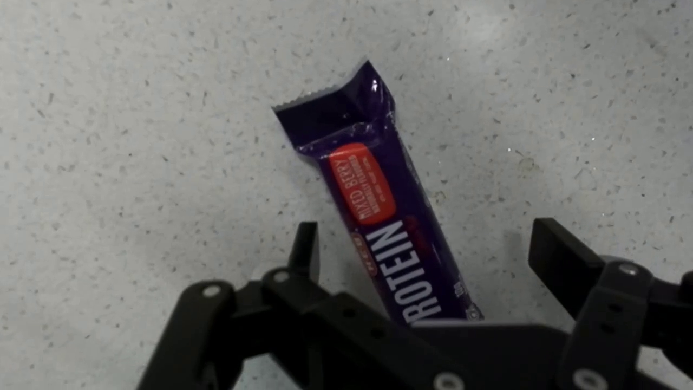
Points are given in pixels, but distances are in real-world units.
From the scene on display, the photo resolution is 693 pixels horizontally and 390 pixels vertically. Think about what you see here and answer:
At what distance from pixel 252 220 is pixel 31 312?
12.7cm

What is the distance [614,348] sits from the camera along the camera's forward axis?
7.6 centimetres

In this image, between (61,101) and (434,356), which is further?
(61,101)

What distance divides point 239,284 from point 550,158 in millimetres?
160

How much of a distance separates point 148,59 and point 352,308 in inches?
5.94

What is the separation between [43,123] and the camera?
183mm

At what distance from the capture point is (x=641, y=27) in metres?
0.169

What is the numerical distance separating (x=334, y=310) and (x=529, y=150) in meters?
0.132

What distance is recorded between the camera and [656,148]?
179 mm

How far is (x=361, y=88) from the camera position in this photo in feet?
0.539

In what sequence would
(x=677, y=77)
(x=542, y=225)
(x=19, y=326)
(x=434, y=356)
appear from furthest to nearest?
(x=19, y=326) > (x=677, y=77) > (x=542, y=225) > (x=434, y=356)

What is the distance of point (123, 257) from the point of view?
0.196 m

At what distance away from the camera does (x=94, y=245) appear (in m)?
0.195

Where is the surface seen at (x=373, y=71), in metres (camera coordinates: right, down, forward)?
(0.010, -0.050, 0.168)

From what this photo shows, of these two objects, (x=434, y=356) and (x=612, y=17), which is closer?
(x=434, y=356)

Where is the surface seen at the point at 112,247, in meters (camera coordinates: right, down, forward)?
(-0.117, 0.028, 0.195)

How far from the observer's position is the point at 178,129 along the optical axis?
182 mm
